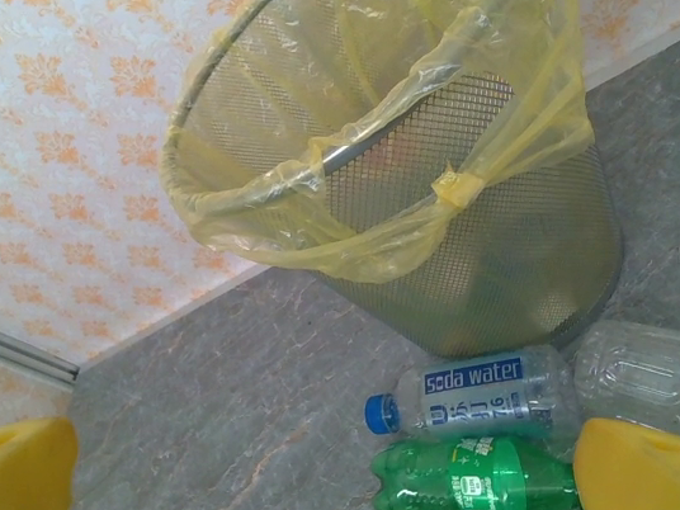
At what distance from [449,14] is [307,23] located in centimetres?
11.4

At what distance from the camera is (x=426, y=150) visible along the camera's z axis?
21.0 centimetres

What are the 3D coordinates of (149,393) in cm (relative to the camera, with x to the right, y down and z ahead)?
(-27.6, 20.1, 70.5)

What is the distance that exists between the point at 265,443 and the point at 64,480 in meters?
0.465

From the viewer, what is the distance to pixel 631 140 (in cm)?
45.7

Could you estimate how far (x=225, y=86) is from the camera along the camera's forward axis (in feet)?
1.276

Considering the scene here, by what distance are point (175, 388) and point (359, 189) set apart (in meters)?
0.553

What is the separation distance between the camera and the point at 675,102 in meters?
0.450

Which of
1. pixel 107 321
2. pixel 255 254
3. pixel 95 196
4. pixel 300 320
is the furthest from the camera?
pixel 107 321

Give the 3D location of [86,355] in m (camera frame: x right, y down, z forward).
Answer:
(-0.470, 0.187, 0.902)

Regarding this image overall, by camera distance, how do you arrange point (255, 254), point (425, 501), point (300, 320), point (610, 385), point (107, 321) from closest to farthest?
1. point (255, 254)
2. point (610, 385)
3. point (425, 501)
4. point (300, 320)
5. point (107, 321)

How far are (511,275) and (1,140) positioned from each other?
1.908 feet

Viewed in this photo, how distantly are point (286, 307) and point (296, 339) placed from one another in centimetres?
5.5

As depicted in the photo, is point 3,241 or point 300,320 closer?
point 300,320

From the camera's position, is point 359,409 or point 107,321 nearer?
point 359,409

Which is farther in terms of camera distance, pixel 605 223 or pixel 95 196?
pixel 95 196

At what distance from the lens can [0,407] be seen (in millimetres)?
809

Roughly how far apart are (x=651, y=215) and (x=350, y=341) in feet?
0.981

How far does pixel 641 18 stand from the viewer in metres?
0.507

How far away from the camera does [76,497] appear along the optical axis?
0.676 meters

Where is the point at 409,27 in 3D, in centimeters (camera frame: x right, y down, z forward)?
(5.5, -18.2, 39.6)

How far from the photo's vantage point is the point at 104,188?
2.056ft

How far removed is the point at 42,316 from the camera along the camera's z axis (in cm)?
81.2
